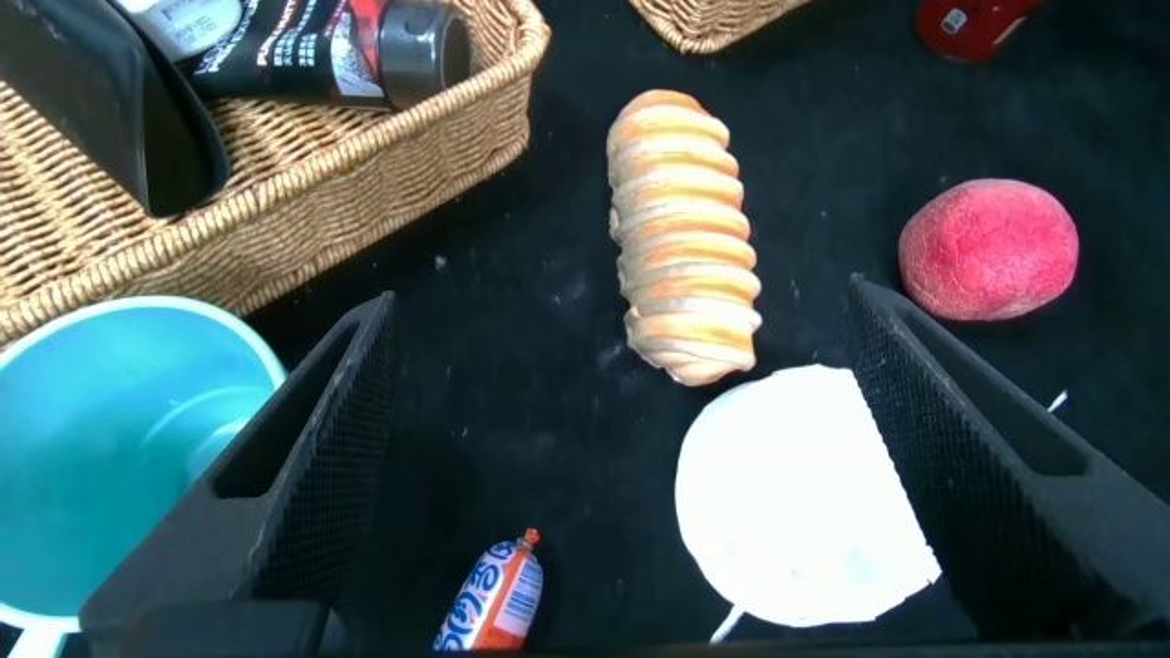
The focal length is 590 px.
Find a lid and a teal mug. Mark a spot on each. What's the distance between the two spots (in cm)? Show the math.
Lid: pixel (425, 39), depth ≈ 25.0 cm
Teal mug: pixel (136, 382), depth ≈ 18.3 cm
Difference across the image ≈ 15.8 cm
Depth difference = 25.0 − 18.3 = 6.7 cm
Straight-line distance = √(difference across the image² + depth difference²) = √(15.8² + 6.7²) = 17.2 cm
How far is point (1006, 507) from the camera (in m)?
0.076
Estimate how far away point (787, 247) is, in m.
0.304
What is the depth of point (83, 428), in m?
0.175
